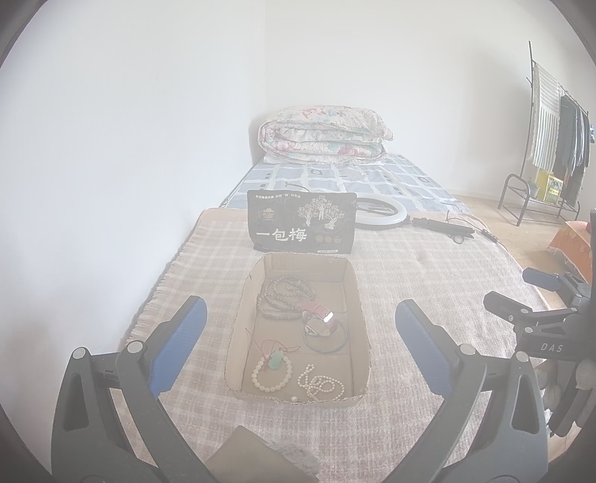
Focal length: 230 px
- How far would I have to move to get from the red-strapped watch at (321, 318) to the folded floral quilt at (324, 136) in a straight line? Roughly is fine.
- ~109cm
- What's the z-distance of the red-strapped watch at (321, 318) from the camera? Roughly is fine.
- ~31cm
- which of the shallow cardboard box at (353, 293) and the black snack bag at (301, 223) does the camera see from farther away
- the black snack bag
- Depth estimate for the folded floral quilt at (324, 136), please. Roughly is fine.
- ~117cm
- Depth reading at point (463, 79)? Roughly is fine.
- ~120cm
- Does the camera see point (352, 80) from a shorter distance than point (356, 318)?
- no
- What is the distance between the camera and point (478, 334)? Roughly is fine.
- ~30cm
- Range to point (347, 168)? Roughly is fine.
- ~117cm
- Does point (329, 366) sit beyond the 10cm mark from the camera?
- yes
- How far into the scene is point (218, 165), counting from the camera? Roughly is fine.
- ~79cm
